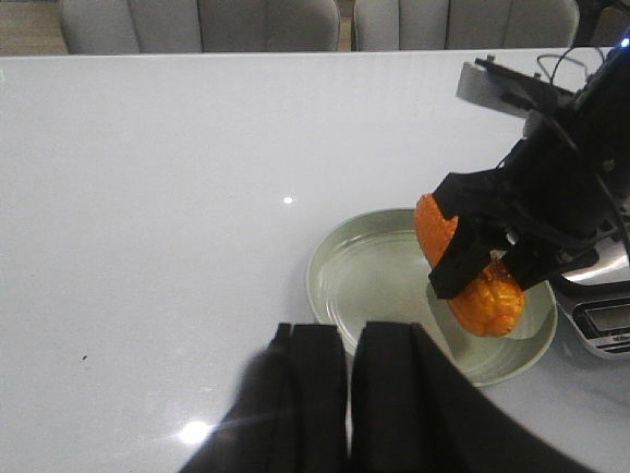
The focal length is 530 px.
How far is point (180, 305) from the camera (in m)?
0.421
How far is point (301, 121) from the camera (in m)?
0.675
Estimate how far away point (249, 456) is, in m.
0.073
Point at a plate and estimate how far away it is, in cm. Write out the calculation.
Location: (368, 269)
Edge pixels: (318, 247), (532, 363)
Apparent size = √((532 − 318)² + (363 − 247)²) = 243 px
True size ≈ 19.0 cm
Distance from the camera = focal length × true size / apparent size = 530 × 19.0 / 243 = 41.4 cm
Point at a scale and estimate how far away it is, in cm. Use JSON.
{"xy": [596, 299], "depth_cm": 43.2}
